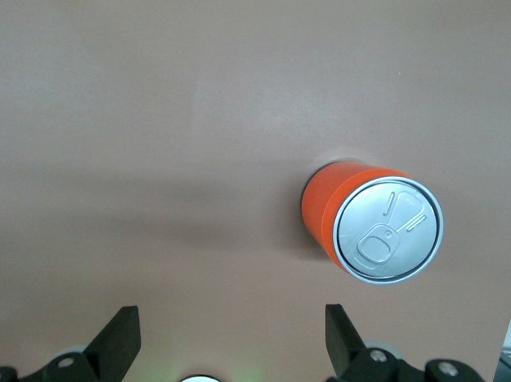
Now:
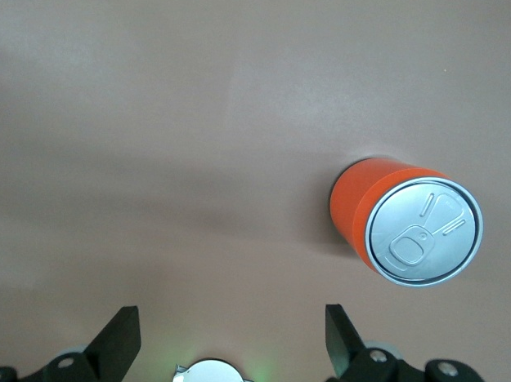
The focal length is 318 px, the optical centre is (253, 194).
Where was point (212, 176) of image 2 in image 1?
[184, 191]
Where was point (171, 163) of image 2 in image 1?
[141, 181]
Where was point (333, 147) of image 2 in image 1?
[300, 153]
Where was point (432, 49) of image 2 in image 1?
[386, 54]
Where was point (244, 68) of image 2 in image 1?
[207, 82]
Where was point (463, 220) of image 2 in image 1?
[425, 216]
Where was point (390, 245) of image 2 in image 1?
[358, 245]
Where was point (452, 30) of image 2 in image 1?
[402, 36]
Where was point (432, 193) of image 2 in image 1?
[392, 192]
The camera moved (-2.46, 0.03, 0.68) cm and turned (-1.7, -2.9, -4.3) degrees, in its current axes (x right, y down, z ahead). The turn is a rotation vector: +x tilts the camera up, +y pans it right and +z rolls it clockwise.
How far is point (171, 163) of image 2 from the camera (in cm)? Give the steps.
Same point in image 1: (141, 181)
Lens distortion: small
Corrected for the turn = (141, 181) rotated by (1.7, 2.9, 4.3) degrees = (160, 164)
Parallax in x = 160 - 171 = -11 px
Pixels from centre = 160 - 253 = -93 px
Depth = (focal length · move right - pixels from centre · move ahead) / parallax = (318 · (-2.46) - (-93) · 0.68) / (-11) = (-782.28 - (-63.24)) / (-11) = -719.04 / (-11) = 65.4 cm
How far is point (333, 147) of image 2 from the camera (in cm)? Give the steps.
Same point in image 1: (300, 153)
Lens distortion: small
Corrected for the turn = (300, 153) rotated by (1.7, 2.9, 4.3) degrees = (320, 147)
Parallax in x = 320 - 333 = -13 px
Pixels from centre = 320 - 253 = 67 px
Depth = (focal length · move right - pixels from centre · move ahead) / parallax = (318 · (-2.46) - 67 · 0.68) / (-13) = (-782.28 - 45.56) / (-13) = -827.84 / (-13) = 63.7 cm
